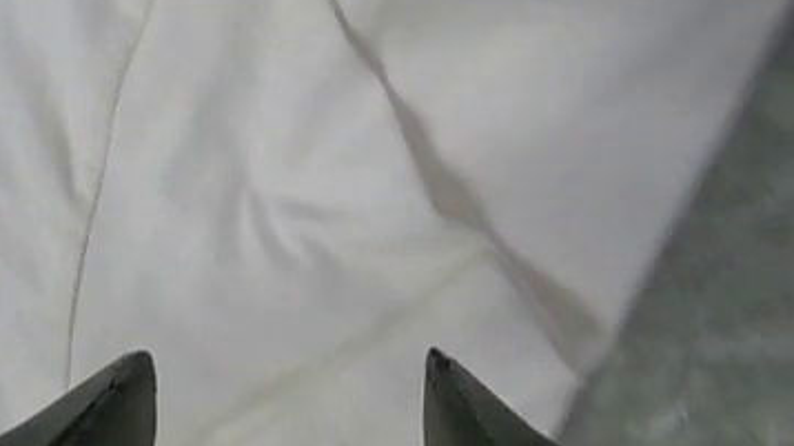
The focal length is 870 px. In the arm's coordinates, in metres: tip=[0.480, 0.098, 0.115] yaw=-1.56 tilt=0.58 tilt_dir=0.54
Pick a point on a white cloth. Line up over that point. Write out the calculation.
White cloth: at (282, 65)
Spot straight below the gripper: (413, 211)
Offset right in the picture ≈ -0.036 m
Offset up in the picture ≈ 0.037 m
Picture right, in the arm's axes = (cos(yaw), sin(yaw)) = (cos(-1.56), sin(-1.56)) = (0.011, -1.000)
Picture up, in the arm's axes = (-sin(yaw), cos(yaw)) = (1.000, 0.011)
Move = offset right * picture right + offset up * picture up = -0.036 * (0.011, -1.000) + 0.037 * (1.000, 0.011) = (0.037, 0.036) m
Target = tip + move = (0.480, 0.098) + (0.037, 0.036) = (0.517, 0.134) m
Length of the move = sqrt(0.037^2 + 0.036^2) = 0.052 m
Lined up to begin with (within 0.02 m)? 0.052 >= 0.02, so no
